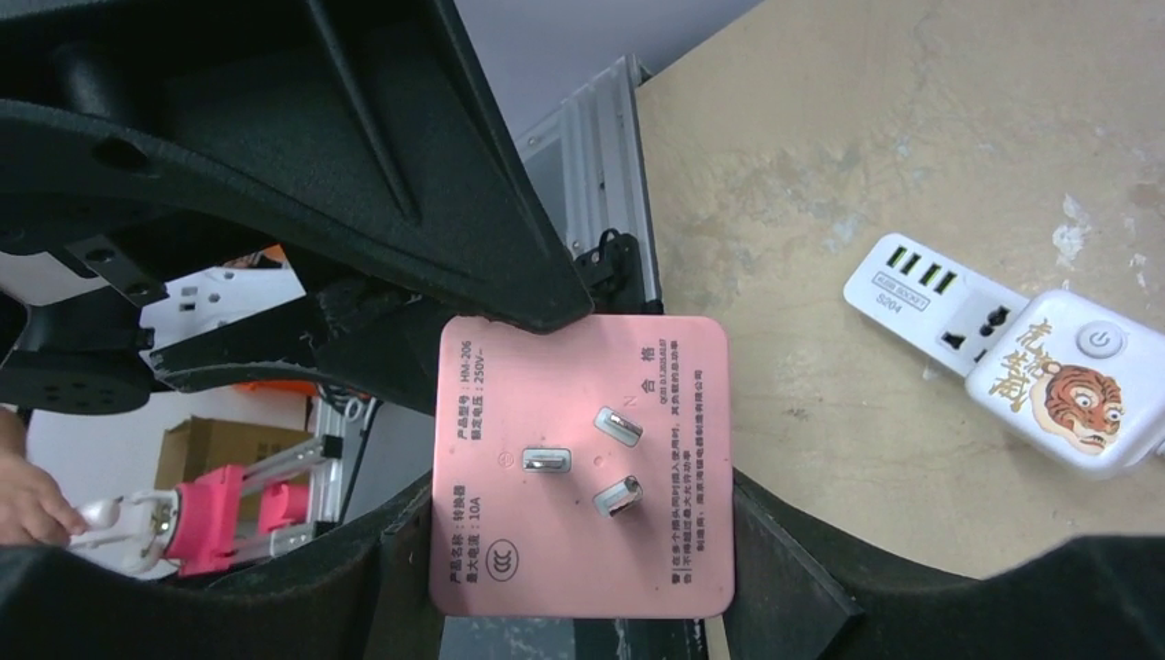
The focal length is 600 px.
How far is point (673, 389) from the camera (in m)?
0.117
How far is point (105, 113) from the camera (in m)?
0.094
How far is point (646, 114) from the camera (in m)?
0.552
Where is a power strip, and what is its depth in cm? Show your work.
Position in the image: (1057, 360)
Edge pixels: (981, 404), (1045, 292)
Apparent size = sqrt((1045 - 981)^2 + (404 - 292)^2) = 129 px
True size: about 5.2 cm
Depth = focal length * true size / apparent size = 600 * 5.2 / 129 = 24.2 cm
